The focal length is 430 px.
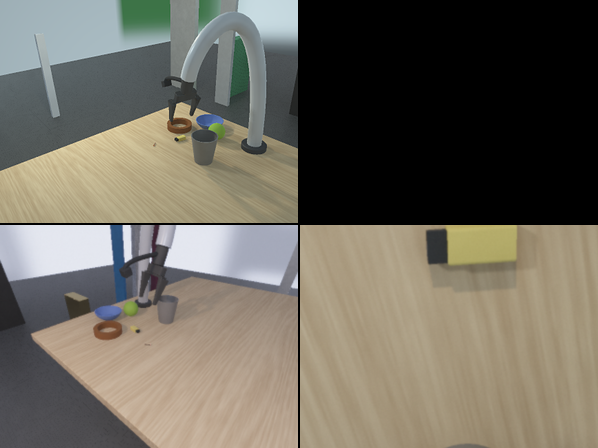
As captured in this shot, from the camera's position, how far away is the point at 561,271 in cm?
23.2

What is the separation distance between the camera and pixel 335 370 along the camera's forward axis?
9.52 inches

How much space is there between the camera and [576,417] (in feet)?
0.886

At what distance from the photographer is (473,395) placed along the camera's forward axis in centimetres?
25.7

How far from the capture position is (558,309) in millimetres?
241

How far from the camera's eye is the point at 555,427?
10.69 inches
